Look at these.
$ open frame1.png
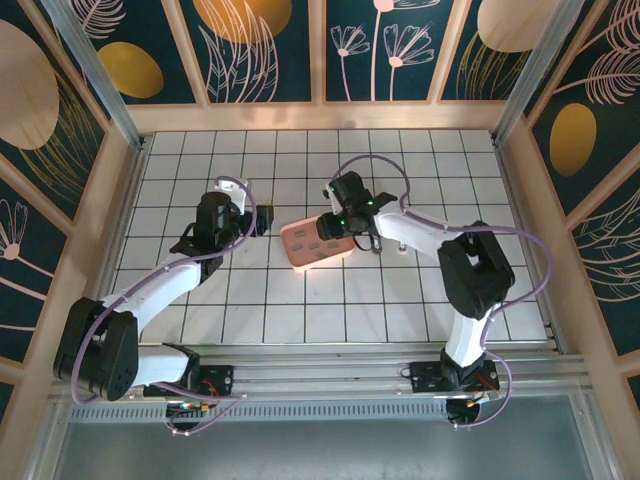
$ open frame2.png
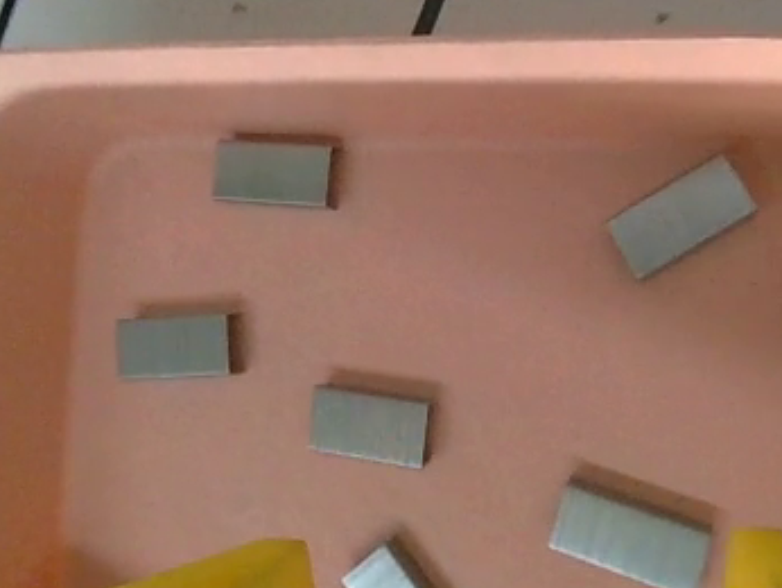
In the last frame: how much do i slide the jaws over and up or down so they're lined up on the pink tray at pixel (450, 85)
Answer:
0.9 centimetres left / 3.2 centimetres up
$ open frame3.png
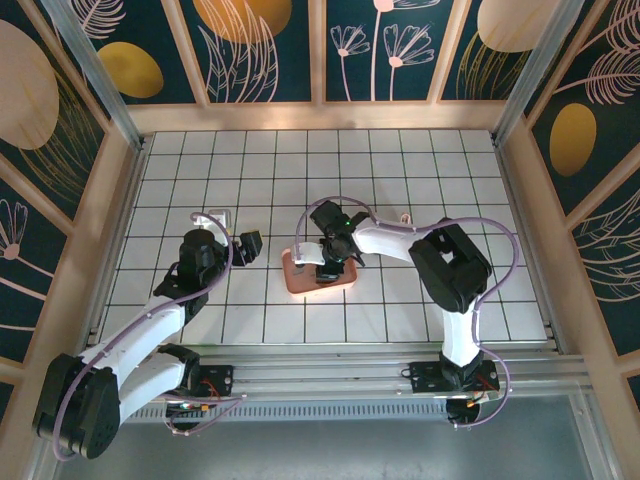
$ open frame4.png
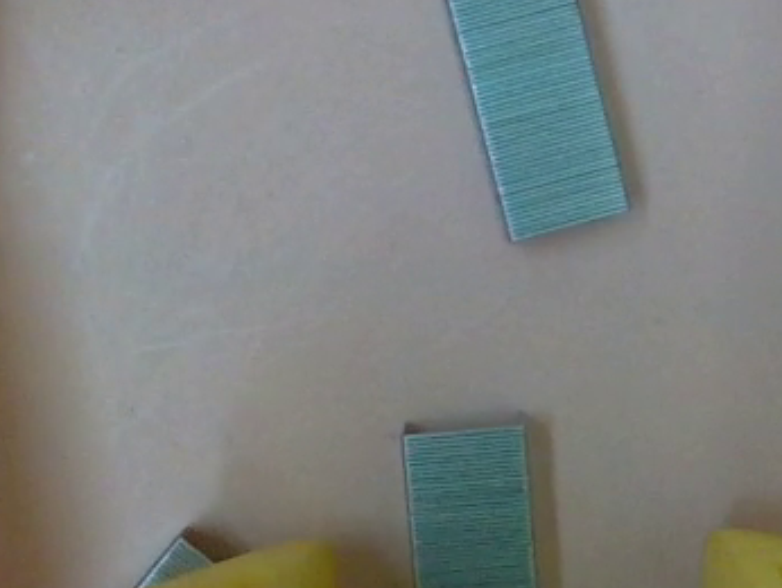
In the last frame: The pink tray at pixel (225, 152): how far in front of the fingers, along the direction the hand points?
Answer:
2.1 centimetres
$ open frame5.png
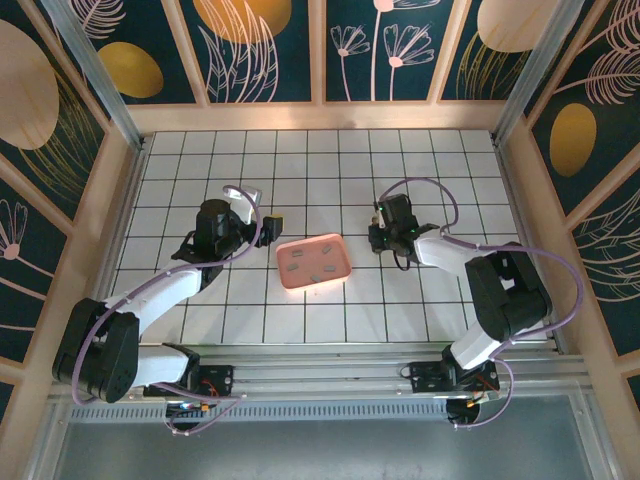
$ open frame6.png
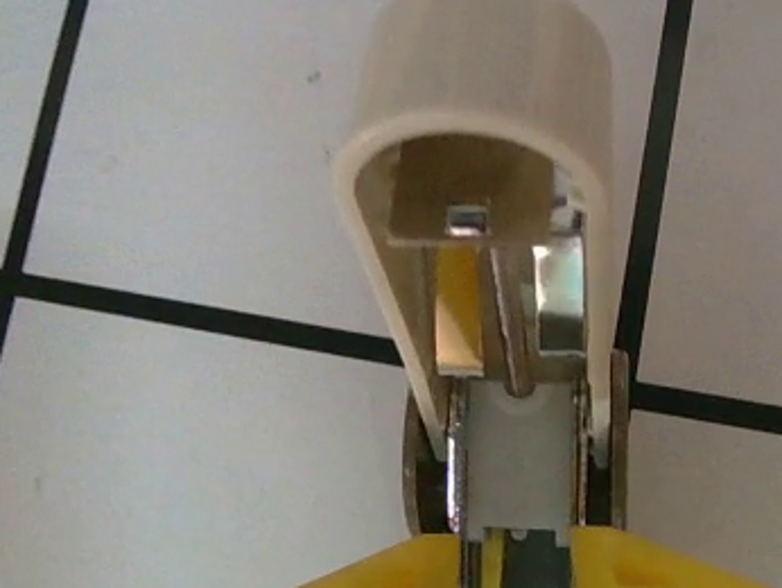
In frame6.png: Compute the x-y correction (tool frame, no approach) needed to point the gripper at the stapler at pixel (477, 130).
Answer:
0.3 centimetres left / 5.1 centimetres up
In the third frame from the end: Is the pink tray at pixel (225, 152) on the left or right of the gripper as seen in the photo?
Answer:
left
